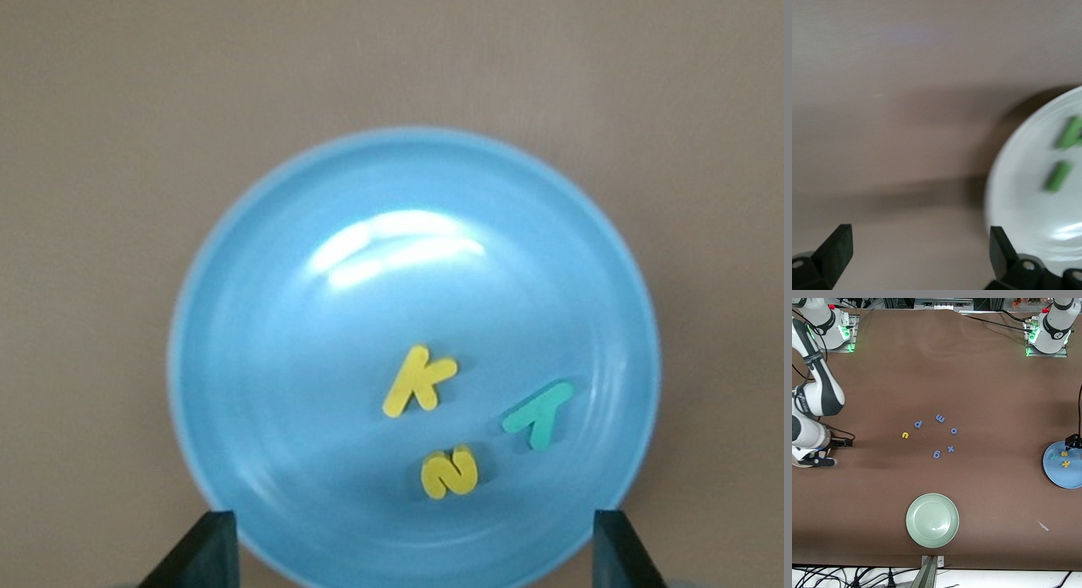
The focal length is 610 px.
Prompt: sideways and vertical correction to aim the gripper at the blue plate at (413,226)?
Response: 0.8 cm to the left / 8.3 cm up

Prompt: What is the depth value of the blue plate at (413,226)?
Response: 25.9 cm

